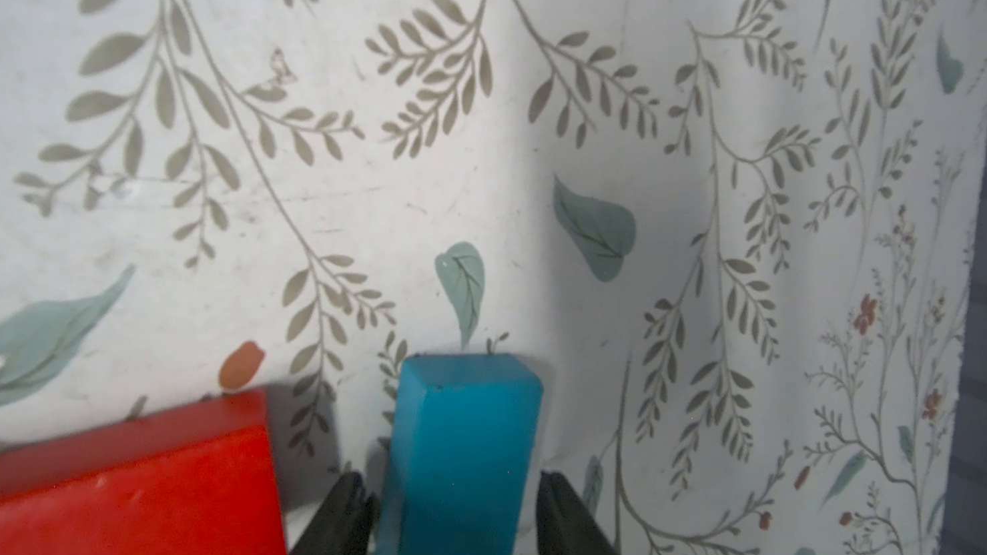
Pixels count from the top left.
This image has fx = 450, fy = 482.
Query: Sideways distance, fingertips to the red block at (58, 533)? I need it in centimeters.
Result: 6.2 to the left
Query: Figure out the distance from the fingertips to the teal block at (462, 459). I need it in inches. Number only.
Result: 0.3
